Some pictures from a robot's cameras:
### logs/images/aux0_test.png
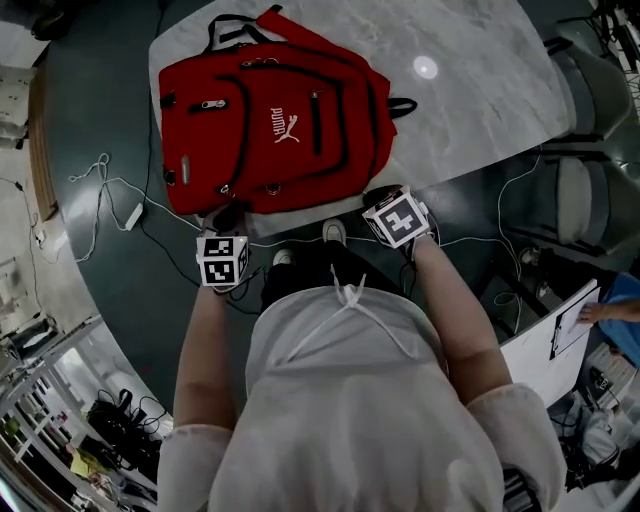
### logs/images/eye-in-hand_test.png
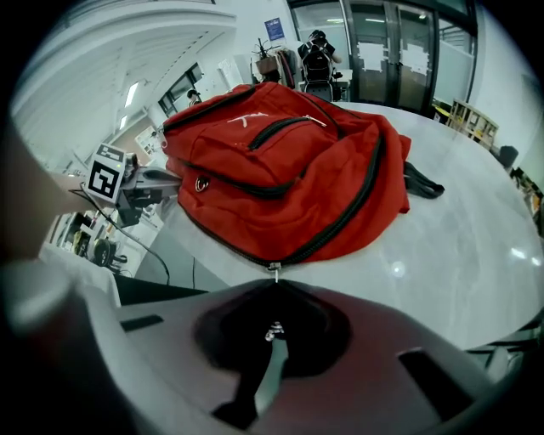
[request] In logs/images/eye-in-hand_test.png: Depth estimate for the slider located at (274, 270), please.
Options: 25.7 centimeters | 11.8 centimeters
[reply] 11.8 centimeters
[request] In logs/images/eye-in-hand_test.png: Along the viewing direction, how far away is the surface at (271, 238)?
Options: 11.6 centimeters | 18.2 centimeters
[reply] 11.6 centimeters
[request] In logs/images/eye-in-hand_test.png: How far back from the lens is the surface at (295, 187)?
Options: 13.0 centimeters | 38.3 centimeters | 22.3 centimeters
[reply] 13.0 centimeters
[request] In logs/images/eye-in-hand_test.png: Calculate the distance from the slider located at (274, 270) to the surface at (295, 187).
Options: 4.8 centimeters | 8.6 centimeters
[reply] 8.6 centimeters
